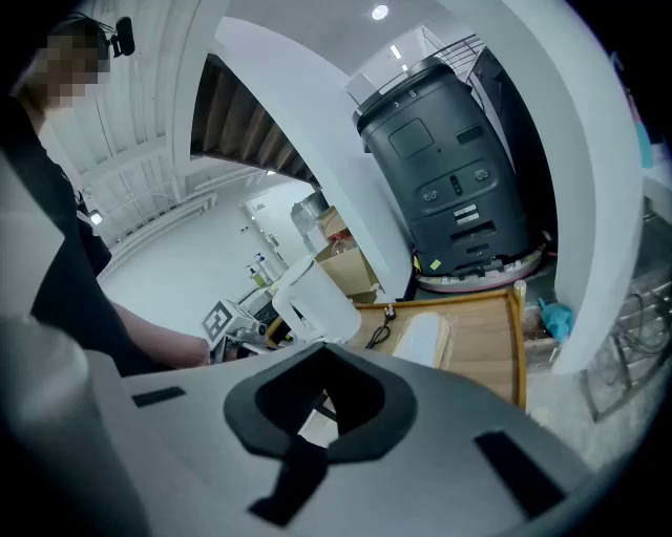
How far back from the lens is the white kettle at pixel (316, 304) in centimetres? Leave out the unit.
42.0
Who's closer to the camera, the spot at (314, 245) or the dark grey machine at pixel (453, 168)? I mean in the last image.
dark grey machine at pixel (453, 168)
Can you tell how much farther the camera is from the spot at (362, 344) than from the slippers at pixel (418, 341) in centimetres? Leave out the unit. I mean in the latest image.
12.2
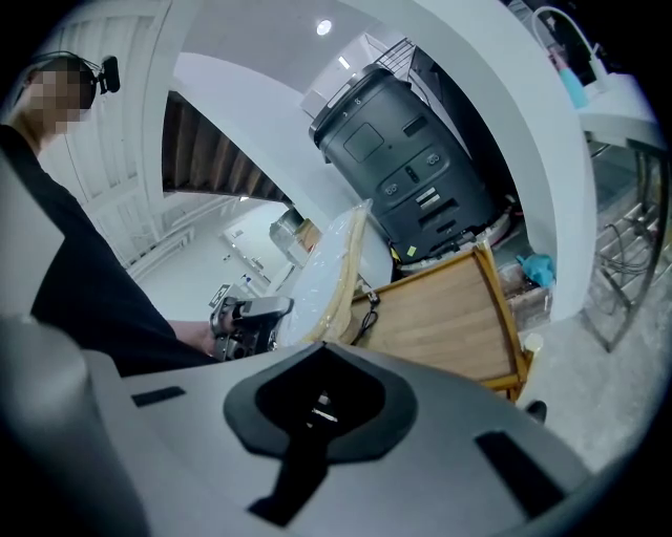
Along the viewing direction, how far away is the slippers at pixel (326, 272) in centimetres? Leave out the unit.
21.3
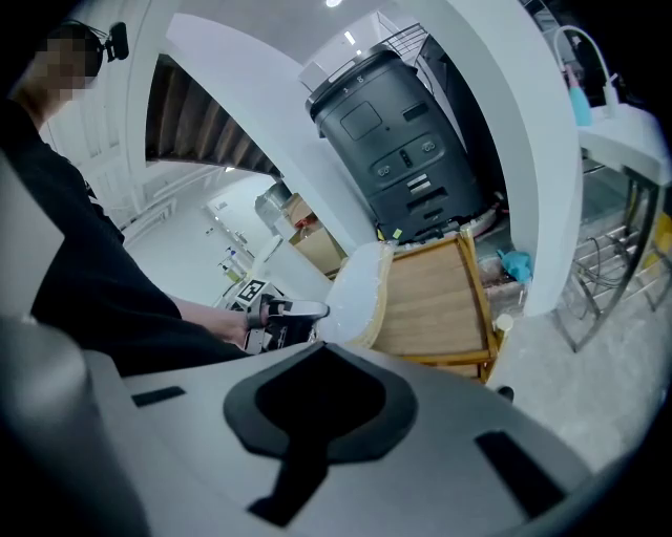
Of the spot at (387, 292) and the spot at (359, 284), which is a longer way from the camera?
spot at (387, 292)
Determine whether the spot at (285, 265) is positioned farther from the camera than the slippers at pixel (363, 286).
yep
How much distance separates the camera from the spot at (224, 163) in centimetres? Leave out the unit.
177.1
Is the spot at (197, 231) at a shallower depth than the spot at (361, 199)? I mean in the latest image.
nope
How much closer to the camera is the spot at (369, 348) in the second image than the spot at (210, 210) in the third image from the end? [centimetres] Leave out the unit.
186.2
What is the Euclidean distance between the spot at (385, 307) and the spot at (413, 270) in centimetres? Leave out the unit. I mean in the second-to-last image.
56.0
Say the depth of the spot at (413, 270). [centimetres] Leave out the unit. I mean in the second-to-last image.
87.2
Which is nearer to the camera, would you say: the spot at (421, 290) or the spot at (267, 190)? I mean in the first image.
spot at (421, 290)
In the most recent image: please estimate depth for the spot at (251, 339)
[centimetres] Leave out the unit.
25.0
